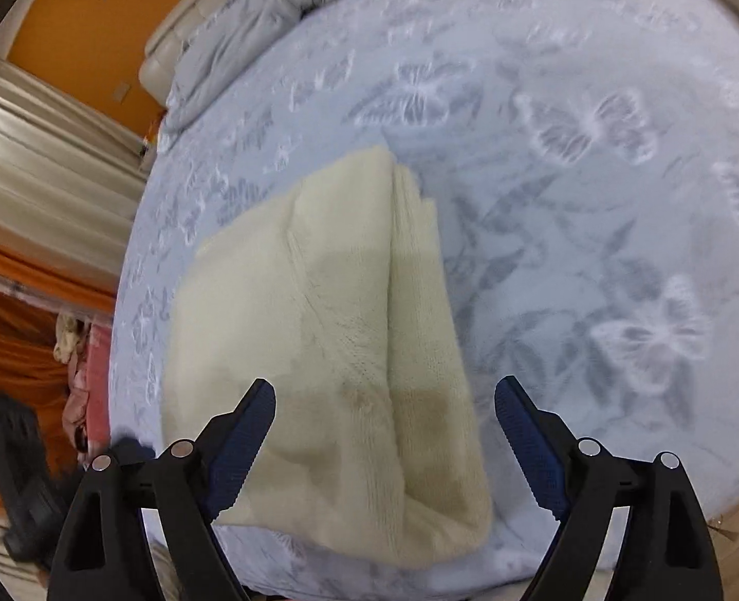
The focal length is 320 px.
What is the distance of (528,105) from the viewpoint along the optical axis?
0.649 feet

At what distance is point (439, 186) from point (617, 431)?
0.200m

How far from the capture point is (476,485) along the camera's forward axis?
133 mm

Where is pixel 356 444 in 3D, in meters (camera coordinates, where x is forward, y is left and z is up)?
(0.140, 0.007, -0.068)

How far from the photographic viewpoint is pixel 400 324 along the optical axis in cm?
16.5

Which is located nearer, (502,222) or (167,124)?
(502,222)

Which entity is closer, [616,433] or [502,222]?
[616,433]

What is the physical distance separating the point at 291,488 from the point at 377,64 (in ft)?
1.470

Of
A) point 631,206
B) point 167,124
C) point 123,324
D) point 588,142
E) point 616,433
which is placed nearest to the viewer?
point 616,433

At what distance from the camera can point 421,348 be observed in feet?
0.522

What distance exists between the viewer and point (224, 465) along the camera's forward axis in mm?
72

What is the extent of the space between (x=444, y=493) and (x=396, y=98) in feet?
1.112

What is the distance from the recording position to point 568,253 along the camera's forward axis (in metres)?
0.159

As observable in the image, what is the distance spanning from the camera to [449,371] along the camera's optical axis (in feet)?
0.504

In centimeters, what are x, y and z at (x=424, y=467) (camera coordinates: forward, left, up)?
(14.2, -2.6, -8.3)

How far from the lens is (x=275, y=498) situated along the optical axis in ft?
0.506

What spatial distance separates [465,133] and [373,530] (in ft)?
0.900

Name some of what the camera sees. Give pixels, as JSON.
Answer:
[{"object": "grey quilt", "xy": [248, 24]}]
